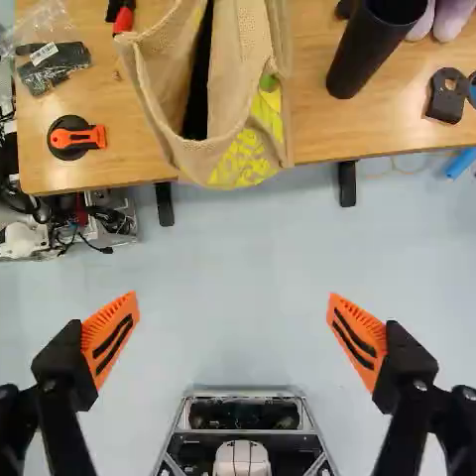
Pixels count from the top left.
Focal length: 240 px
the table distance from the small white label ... 54 cm
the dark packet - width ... 8 cm
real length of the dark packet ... 15 cm
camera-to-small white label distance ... 45 cm
